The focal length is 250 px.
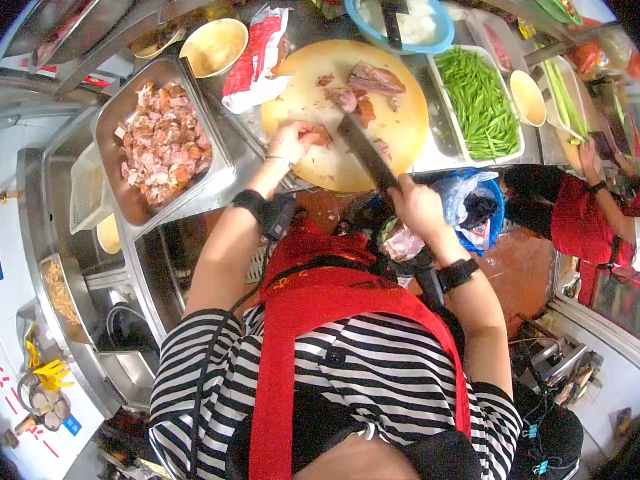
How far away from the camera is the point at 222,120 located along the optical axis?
1.587 ft

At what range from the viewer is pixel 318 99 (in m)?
0.457

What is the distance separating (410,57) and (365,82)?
0.185 metres

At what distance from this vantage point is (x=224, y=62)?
0.442 m

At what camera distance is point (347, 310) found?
243mm

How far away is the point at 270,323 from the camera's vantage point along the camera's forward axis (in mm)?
214

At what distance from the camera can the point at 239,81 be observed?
42.3 cm

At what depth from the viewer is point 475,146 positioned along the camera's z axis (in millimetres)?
445

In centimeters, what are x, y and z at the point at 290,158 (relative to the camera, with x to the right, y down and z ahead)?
(-5.1, -14.1, 40.5)

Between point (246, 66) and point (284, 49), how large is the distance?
92 mm

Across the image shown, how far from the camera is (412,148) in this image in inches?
18.78

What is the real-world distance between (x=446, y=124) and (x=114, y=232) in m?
1.046

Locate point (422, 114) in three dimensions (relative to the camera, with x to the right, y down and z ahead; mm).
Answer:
(226, -276, 455)

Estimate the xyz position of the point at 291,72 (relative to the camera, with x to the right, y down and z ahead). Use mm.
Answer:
(-60, -362, 438)

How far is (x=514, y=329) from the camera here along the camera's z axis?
1.474m
